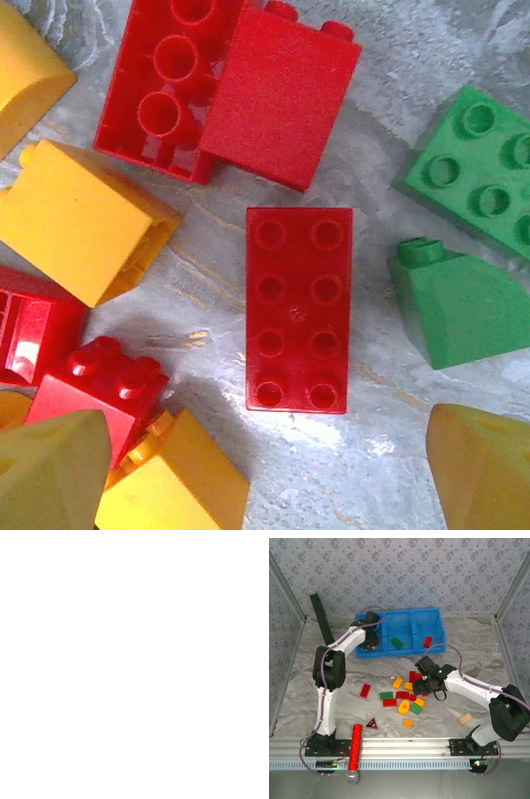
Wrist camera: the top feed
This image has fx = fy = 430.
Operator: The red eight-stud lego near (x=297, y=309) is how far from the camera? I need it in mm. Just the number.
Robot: 129
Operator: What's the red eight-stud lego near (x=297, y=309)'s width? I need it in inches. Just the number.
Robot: 1.2
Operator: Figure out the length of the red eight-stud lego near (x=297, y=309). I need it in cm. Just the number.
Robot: 6.2
